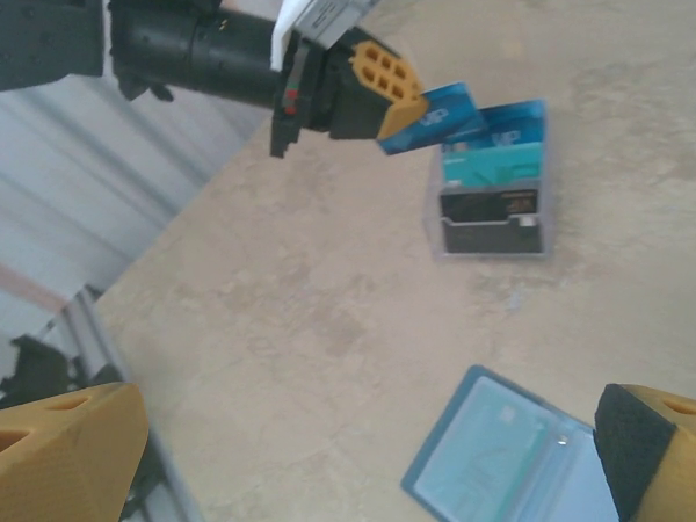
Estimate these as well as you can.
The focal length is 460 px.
The side of the gripper that the blue credit card located at column 452, row 116 is on is the right.
The blue credit card located at column 452, row 116 has a depth from the camera of 32.4 centimetres.
